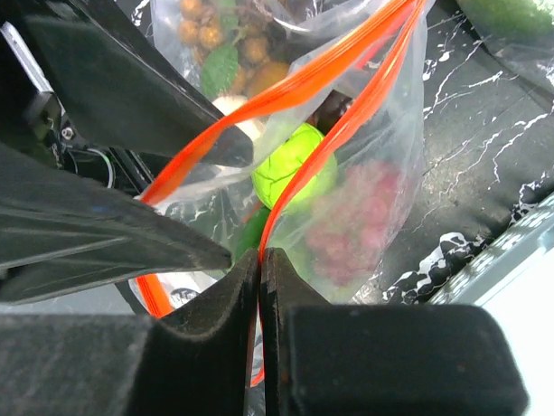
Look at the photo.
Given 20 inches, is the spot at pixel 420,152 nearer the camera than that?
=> Yep
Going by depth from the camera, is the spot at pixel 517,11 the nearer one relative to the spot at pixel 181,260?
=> Nope
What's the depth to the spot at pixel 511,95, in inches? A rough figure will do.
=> Approx. 12 inches
